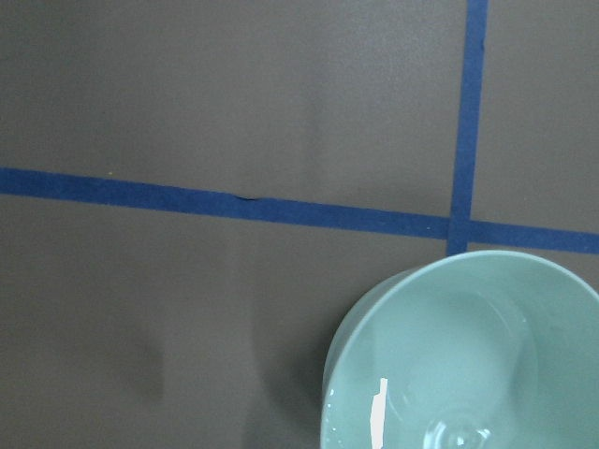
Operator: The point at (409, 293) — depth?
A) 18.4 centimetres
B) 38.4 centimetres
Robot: A) 18.4 centimetres
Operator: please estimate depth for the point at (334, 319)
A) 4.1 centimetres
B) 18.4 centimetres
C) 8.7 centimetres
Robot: B) 18.4 centimetres
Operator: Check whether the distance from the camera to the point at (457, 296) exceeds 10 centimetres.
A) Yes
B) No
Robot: A) Yes
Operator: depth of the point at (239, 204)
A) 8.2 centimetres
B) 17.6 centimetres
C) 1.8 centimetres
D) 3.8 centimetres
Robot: B) 17.6 centimetres
